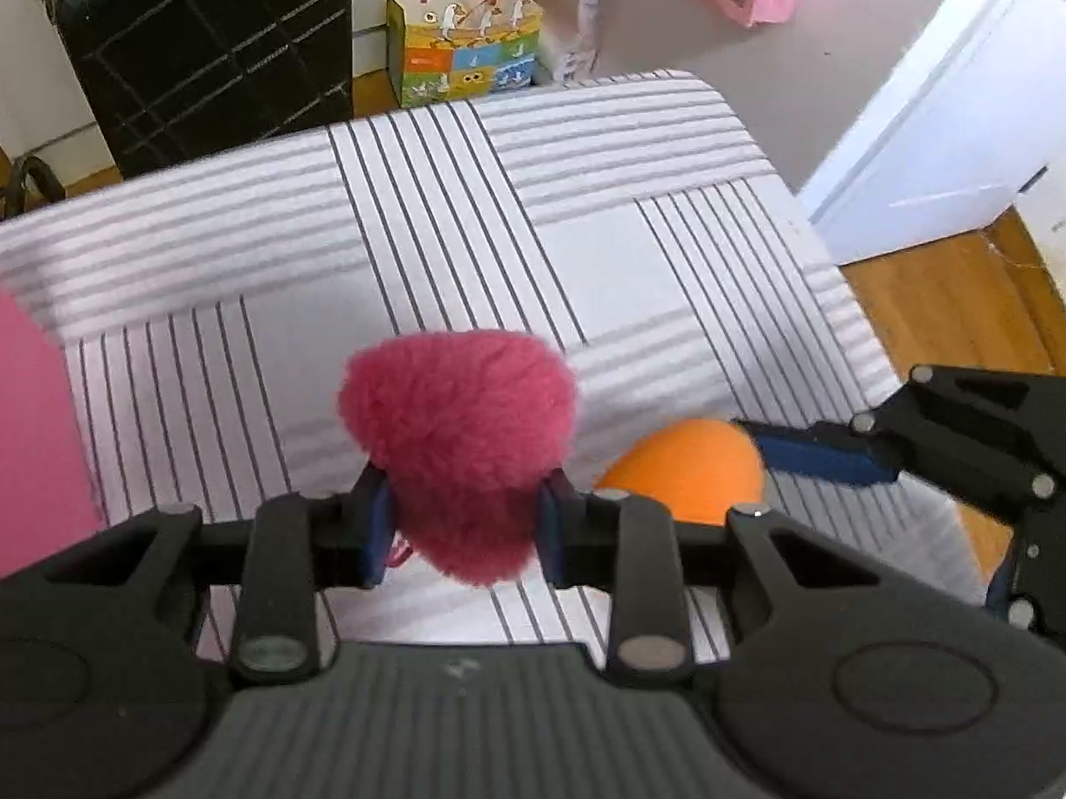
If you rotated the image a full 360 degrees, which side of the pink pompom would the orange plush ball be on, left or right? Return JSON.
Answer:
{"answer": "right"}
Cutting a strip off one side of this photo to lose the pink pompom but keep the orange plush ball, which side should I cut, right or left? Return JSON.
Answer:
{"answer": "left"}
